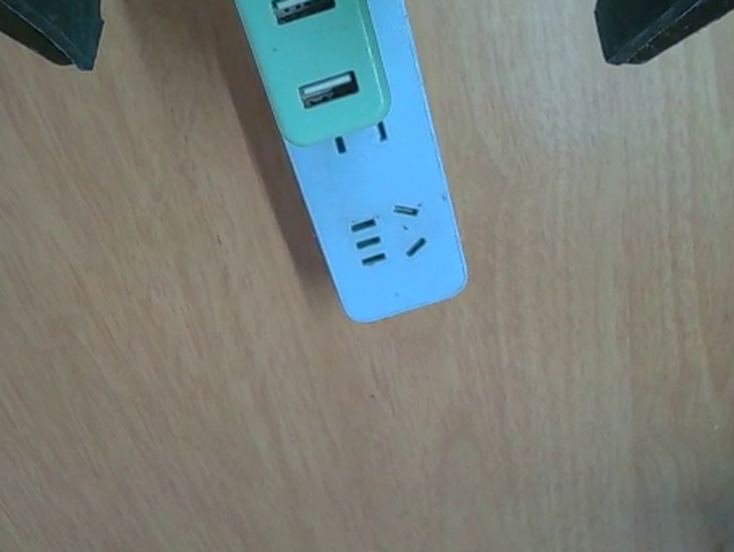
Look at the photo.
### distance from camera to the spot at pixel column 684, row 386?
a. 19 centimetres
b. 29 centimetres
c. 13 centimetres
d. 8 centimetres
b. 29 centimetres

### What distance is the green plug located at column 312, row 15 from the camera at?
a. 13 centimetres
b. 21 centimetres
a. 13 centimetres

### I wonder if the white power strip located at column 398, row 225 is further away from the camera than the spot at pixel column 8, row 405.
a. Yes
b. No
b. No

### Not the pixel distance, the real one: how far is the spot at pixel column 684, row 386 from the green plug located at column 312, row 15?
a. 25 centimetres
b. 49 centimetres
a. 25 centimetres

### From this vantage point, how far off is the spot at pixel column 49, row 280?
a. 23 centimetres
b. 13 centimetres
a. 23 centimetres

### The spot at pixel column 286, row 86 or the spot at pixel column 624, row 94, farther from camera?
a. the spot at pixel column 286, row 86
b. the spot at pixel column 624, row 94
b. the spot at pixel column 624, row 94

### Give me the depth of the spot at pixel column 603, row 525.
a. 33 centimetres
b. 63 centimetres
a. 33 centimetres

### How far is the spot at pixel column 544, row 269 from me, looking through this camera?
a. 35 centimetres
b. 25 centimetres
b. 25 centimetres

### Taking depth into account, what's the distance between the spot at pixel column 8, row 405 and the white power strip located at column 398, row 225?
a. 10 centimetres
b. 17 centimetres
b. 17 centimetres

